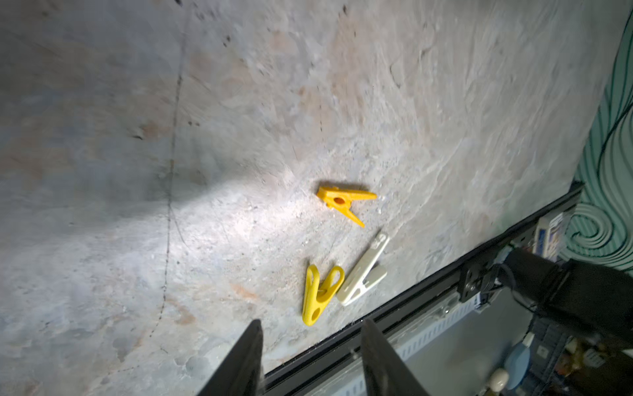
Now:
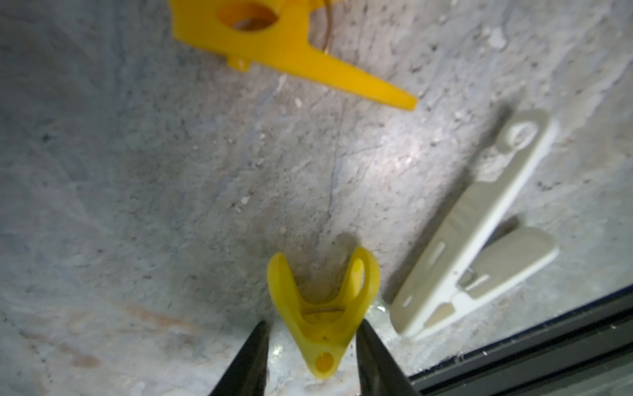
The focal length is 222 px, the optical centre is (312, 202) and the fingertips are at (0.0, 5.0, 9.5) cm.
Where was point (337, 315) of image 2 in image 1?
[323, 293]
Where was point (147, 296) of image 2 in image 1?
[247, 279]
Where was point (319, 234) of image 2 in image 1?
[324, 259]
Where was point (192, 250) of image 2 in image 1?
[279, 259]
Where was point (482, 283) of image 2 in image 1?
[368, 283]
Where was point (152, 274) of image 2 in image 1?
[256, 268]
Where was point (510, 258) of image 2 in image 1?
[375, 275]
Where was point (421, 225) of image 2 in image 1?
[354, 260]
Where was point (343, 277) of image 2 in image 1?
[326, 278]
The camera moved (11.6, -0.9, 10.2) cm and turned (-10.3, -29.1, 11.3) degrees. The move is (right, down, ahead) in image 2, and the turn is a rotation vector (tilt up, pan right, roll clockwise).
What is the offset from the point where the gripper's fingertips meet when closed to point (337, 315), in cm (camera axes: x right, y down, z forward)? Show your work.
Match in image 1: (323, 293)
Lens distortion: small
Without the rotation = (323, 293) rotated by (10.3, 29.1, -11.3) degrees = (463, 245)
Parallax in x = 463 - 337 = 126 px
Pixels from centre = 463 - 312 = 151 px
Depth = (focal length · move right - pixels from centre · move ahead) / parallax = (222 · 11.6 - 151 · 10.2) / 126 = (2575.2 - 1540.2) / 126 = 1035 / 126 = 8.2 cm
Right of the camera ≈ 0.9 cm
Down from the camera ≈ 3.9 cm
From the fingertips = (right, down, depth) - fingertips = (0.9, 3.9, 8.2) - (0.0, 5.0, 9.5) = (0.9, -1.1, -1.3) cm
Between the fingers? maybe
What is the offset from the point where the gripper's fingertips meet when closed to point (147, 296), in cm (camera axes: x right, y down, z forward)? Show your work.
Match in image 1: (247, 279)
Lens distortion: small
Without the rotation = (247, 279) rotated by (10.3, 29.1, -11.3) degrees = (374, 235)
Parallax in x = 374 - 147 = 227 px
Pixels from centre = 374 - 312 = 62 px
Depth = (focal length · move right - pixels from centre · move ahead) / parallax = (222 · 11.6 - 62 · 10.2) / 227 = (2575.2 - 632.4) / 227 = 1942.8 / 227 = 8.6 cm
Right of the camera ≈ -6.4 cm
Down from the camera ≈ 3.4 cm
From the fingertips = (right, down, depth) - fingertips = (-6.4, 3.4, 8.6) - (0.0, 5.0, 9.5) = (-6.4, -1.6, -0.9) cm
Between the fingers? no
